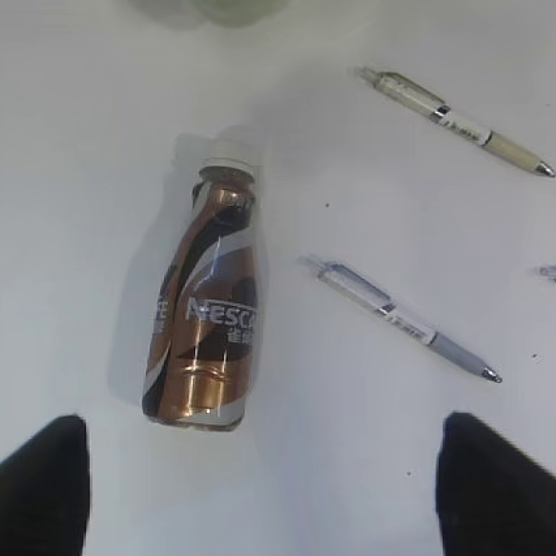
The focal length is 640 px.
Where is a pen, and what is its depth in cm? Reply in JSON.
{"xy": [389, 83], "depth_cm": 41.9}
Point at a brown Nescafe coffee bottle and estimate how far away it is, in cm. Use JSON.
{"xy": [207, 302], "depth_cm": 34.0}
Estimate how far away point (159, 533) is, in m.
0.382
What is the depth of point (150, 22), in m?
0.403
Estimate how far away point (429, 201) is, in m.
0.424
